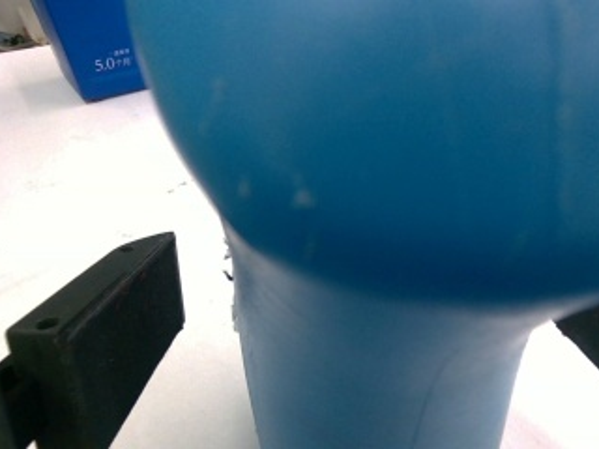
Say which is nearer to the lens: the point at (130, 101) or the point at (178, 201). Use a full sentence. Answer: Of the point at (130, 101) and the point at (178, 201), nearest the camera position is the point at (178, 201).
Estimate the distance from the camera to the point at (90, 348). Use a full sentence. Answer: Along the camera's viewing axis, the point at (90, 348) is 6.4 centimetres out.
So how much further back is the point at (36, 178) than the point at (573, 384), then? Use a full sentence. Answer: Relative to the point at (573, 384), the point at (36, 178) is further back by 14.2 centimetres.
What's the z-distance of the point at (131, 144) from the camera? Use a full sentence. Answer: In this image, the depth of the point at (131, 144) is roughly 33.3 centimetres.
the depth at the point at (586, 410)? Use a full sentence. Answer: The distance from the camera to the point at (586, 410) is 15.0 centimetres.
